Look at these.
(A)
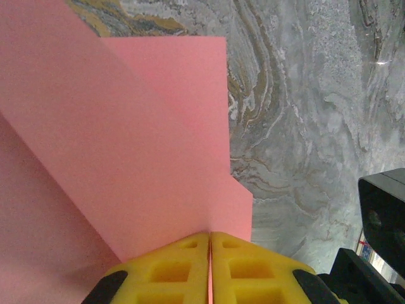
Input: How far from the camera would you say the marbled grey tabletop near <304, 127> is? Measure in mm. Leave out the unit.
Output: 148
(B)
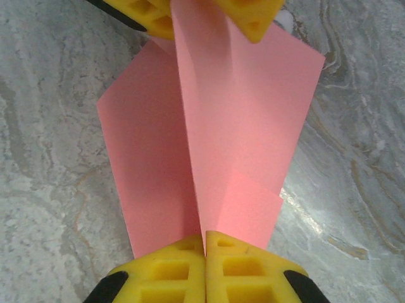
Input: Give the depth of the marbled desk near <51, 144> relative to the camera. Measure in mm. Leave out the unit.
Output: 105
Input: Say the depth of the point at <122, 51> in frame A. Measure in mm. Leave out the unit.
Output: 67
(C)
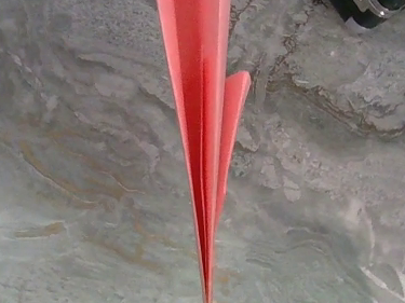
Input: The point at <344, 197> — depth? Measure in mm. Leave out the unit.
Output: 274
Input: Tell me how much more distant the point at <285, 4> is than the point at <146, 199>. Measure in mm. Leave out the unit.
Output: 63
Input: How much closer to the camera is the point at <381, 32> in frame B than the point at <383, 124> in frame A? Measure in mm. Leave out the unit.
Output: 65
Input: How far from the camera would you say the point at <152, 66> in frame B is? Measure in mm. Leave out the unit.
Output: 128
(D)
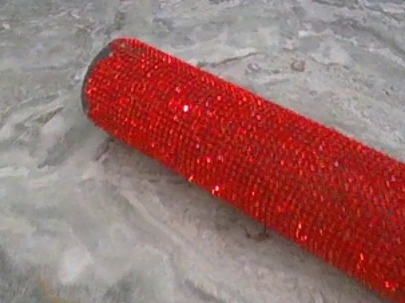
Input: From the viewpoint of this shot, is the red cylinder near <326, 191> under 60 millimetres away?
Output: no
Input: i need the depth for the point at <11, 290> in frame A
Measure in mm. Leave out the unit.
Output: 61
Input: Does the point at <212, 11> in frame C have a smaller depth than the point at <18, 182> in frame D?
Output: yes
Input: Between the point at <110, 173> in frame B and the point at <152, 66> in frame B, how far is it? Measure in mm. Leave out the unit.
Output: 59
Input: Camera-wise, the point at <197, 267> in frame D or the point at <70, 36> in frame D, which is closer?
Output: point at <197, 267> in frame D
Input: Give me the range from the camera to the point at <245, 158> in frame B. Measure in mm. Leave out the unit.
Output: 123
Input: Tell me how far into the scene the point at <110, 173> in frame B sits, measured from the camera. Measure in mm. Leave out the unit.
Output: 107
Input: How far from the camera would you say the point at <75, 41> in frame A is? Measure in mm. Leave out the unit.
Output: 57
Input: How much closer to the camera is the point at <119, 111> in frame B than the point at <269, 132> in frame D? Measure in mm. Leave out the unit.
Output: 55
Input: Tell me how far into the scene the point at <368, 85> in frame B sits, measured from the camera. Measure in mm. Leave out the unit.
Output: 169
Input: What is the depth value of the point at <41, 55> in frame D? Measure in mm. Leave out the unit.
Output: 265
